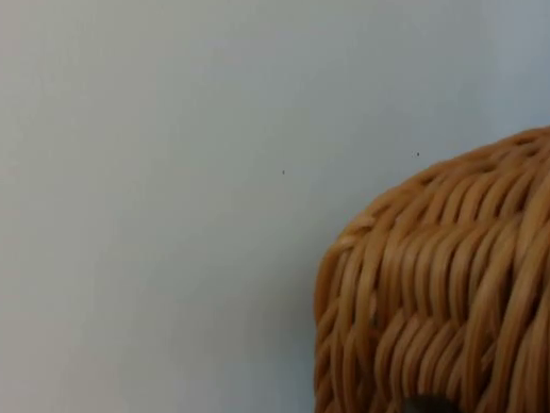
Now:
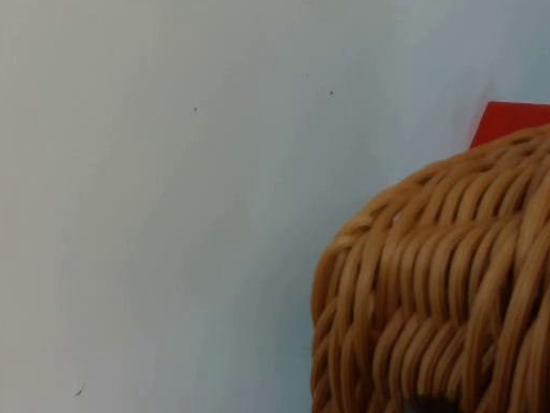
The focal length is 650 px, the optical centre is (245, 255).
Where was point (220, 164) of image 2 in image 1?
[303, 226]
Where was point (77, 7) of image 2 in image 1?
[174, 68]
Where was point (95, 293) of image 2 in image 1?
[171, 359]
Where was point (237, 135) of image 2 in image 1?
[322, 196]
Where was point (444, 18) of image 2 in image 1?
[533, 76]
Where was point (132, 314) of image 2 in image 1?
[206, 382]
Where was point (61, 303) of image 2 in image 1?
[137, 370]
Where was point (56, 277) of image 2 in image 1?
[134, 343]
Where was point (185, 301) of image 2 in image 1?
[259, 368]
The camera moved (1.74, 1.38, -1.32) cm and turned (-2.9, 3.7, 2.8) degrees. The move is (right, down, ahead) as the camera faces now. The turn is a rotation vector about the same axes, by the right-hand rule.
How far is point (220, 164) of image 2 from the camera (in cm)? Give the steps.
In image 1: (303, 226)
Lens distortion: small
Corrected for the turn = (303, 226) rotated by (2.9, -3.7, -2.8) degrees = (259, 191)
Shift in x = 259 - 220 = 39 px
Pixels from centre = 259 - 245 = 14 px
Depth = (focal length * move right - pixels from centre * move ahead) / shift = (650 * 1.74 - 14 * (-1.32)) / 39 = (1131 - (-18.48)) / 39 = 1149.48 / 39 = 29.5 cm
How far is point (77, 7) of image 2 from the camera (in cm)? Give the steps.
In image 1: (174, 68)
Lens distortion: small
Corrected for the turn = (174, 68) rotated by (2.9, -3.7, -2.8) degrees = (120, 35)
Shift in x = 120 - 77 = 43 px
Pixels from centre = 120 - 245 = -125 px
Depth = (focal length * move right - pixels from centre * move ahead) / shift = (650 * 1.74 - (-125) * (-1.32)) / 43 = (1131 - 165) / 43 = 966 / 43 = 22.5 cm
